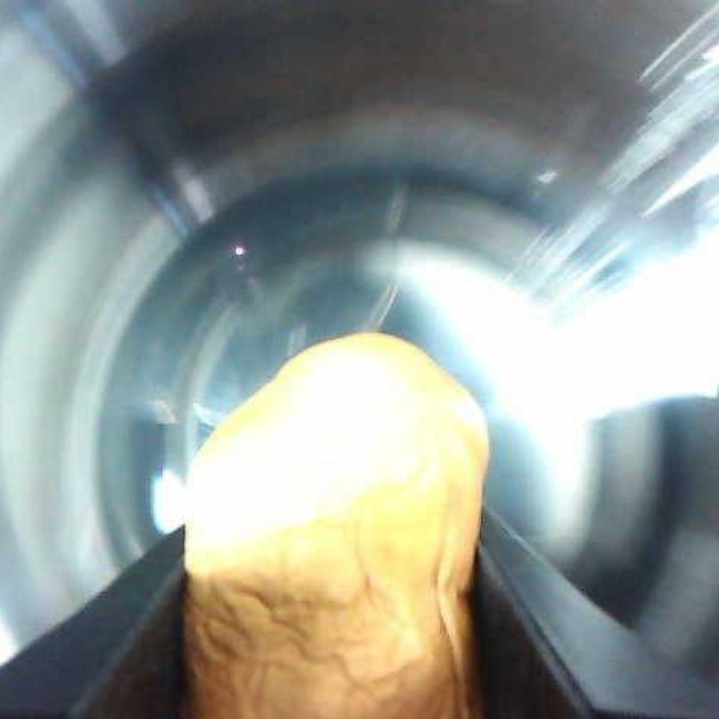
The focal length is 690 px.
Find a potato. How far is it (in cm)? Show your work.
Pixel: (334, 489)
Endpoints: (186, 532), (475, 539)
Size in pixels = √((475 − 186)² + (539 − 532)²) = 289 px
True size ≈ 4.1 cm
Depth = focal length × true size ÷ size in pixels = 690 × 4.1 ÷ 289 = 9.8 cm
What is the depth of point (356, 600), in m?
0.087
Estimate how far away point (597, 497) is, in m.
0.218
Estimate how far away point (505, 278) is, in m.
0.230
